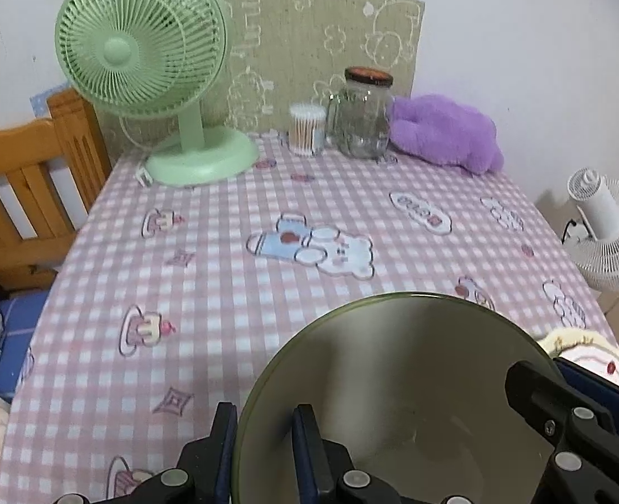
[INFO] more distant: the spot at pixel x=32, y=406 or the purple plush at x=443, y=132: the purple plush at x=443, y=132
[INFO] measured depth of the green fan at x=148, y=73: 30.3 cm
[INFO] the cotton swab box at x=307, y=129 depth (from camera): 49.7 cm
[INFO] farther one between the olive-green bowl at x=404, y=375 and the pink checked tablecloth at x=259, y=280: the pink checked tablecloth
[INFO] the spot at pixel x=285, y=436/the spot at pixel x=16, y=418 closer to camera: the spot at pixel x=285, y=436
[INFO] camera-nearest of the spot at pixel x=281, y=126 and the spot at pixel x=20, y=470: the spot at pixel x=20, y=470
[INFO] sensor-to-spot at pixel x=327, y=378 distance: 13.3 cm
